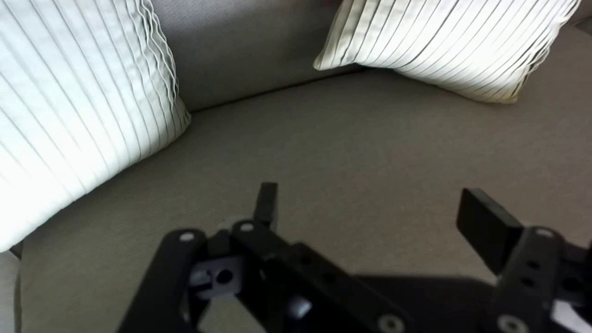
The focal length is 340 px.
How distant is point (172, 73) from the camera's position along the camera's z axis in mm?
348

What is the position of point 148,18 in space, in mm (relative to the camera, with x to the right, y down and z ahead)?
(-134, -133, 303)

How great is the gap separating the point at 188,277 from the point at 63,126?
25.0cm

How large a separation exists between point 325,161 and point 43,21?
273mm

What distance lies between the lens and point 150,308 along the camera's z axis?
0.265 ft

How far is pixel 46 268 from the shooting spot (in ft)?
1.08

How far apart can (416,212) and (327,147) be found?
0.12 metres

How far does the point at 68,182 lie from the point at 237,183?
0.502 feet

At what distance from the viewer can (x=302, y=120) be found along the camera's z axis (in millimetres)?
422

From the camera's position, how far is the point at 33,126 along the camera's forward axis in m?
0.26

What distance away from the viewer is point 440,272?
0.30m

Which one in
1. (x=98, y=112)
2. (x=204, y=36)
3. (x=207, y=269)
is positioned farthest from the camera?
(x=204, y=36)

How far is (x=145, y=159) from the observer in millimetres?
389

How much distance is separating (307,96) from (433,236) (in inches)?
9.19

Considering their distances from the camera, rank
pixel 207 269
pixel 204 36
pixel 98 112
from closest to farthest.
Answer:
pixel 207 269
pixel 98 112
pixel 204 36

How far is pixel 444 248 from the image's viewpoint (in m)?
0.32

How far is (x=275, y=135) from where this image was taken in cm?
40.7

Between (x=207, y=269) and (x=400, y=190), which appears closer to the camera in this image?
(x=207, y=269)

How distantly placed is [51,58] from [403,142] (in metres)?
0.34

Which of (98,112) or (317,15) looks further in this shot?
(317,15)

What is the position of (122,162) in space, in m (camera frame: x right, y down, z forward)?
(-0.177, -0.005, 0.342)

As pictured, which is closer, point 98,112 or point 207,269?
point 207,269

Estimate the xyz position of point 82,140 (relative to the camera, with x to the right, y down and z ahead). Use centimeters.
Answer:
(-18.5, -2.3, 29.2)
